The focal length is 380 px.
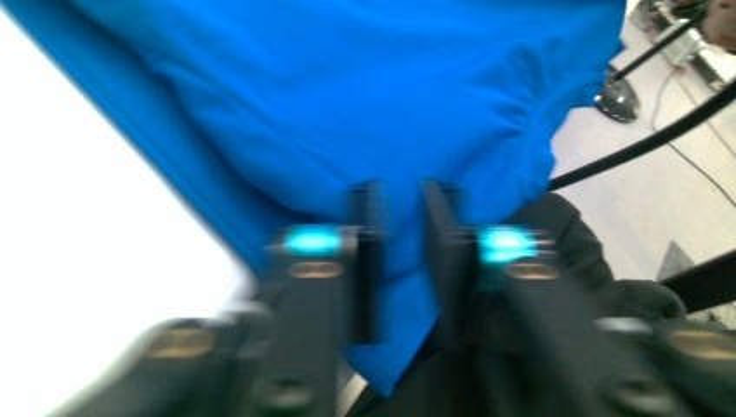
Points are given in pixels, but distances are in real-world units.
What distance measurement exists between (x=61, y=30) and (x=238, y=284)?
0.098 meters

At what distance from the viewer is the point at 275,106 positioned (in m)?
0.130

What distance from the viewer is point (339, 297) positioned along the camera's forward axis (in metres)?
0.061

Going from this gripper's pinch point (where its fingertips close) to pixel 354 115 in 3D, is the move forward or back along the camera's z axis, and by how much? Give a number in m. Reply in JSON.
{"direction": "forward", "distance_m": 0.037}

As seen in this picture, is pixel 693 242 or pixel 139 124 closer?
pixel 139 124

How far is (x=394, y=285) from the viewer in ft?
0.405

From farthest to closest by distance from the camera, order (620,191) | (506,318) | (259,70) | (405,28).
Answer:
1. (620,191)
2. (405,28)
3. (259,70)
4. (506,318)

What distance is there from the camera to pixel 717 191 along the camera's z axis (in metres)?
1.429

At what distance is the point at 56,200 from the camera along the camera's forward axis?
0.114 metres

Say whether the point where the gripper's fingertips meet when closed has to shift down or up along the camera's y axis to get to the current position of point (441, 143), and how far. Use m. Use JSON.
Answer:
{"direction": "up", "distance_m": 0.030}

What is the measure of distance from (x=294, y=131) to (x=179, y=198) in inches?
1.64

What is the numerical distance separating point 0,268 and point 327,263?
3.71 inches

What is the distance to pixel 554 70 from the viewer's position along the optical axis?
224 millimetres

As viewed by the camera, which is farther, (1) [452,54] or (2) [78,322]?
(1) [452,54]

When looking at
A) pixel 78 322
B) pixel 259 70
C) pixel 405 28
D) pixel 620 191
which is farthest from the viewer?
pixel 620 191

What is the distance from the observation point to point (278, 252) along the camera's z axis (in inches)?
2.94

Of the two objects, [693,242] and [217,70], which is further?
[693,242]

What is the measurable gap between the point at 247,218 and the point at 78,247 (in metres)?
0.050

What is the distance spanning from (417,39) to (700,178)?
1.753 metres

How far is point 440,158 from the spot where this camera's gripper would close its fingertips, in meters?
0.058

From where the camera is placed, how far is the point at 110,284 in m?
0.111

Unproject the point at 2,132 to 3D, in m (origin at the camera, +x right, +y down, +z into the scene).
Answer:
(-0.110, -0.023, 0.112)

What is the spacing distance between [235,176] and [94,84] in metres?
0.049

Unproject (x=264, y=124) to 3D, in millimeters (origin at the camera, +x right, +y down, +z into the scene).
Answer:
(-32, -26, 118)

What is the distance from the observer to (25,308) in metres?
0.101

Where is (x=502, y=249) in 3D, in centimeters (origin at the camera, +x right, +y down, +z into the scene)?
(2.6, 0.8, 7.4)

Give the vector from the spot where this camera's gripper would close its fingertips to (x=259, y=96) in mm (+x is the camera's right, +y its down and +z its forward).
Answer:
(-47, -40, 17)
